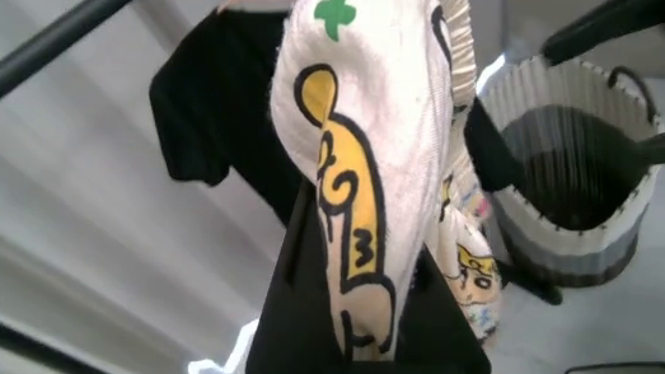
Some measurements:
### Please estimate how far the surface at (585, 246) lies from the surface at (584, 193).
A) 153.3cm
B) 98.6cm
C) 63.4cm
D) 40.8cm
D) 40.8cm

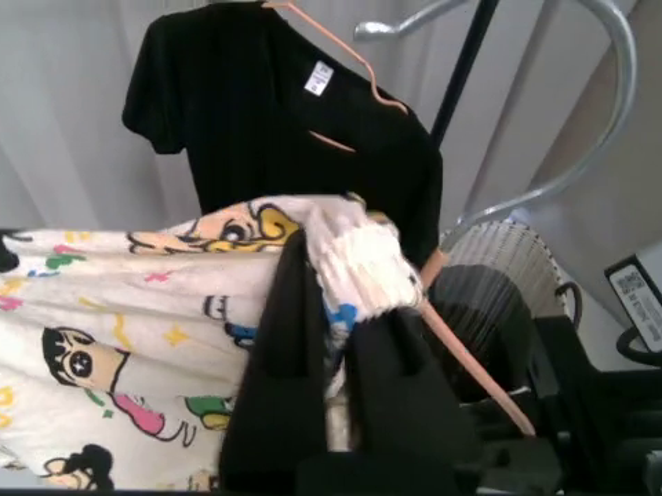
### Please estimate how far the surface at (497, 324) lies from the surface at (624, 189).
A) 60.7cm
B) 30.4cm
A) 60.7cm

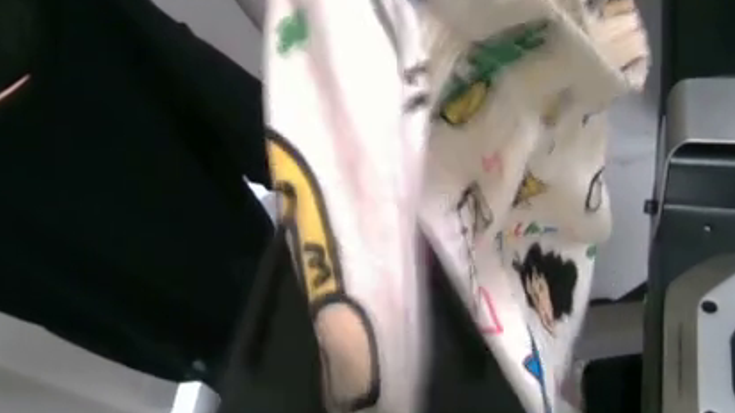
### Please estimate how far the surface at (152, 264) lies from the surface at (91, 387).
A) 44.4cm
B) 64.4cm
A) 44.4cm

